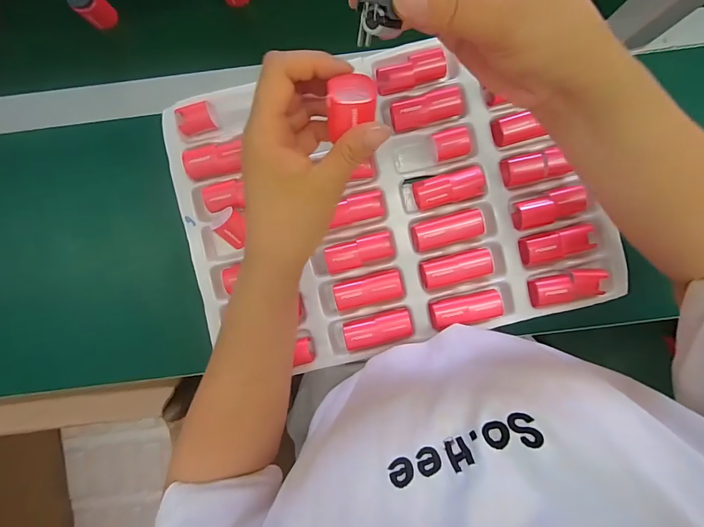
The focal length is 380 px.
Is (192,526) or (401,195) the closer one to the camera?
(192,526)

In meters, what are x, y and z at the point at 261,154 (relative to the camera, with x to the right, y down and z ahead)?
(-0.053, -0.065, 0.225)

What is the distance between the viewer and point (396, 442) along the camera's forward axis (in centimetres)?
23.6

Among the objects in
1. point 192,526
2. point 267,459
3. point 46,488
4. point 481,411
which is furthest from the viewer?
point 46,488

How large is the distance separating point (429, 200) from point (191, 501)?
1.085ft

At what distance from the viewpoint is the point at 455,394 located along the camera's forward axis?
25.8 centimetres

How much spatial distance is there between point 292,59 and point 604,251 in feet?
1.224

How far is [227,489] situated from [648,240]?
0.381 metres

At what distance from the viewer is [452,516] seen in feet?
0.663

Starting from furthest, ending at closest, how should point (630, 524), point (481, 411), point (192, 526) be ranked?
point (192, 526)
point (481, 411)
point (630, 524)

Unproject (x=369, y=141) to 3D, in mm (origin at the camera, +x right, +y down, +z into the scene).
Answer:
(11, -72, 222)

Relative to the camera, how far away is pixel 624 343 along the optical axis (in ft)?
1.618

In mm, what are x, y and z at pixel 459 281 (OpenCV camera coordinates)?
(116, 19, 408)

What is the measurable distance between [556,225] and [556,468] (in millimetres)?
268

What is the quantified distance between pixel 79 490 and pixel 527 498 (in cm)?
79.2

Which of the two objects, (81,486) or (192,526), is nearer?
(192,526)

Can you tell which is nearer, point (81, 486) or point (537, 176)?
point (537, 176)

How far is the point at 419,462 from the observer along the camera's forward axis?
0.735 ft

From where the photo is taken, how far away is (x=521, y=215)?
0.397 meters

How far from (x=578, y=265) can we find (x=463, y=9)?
328mm

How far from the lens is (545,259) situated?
1.312 ft

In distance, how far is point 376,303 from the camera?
0.410 meters

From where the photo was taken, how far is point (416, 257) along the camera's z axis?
1.351 ft
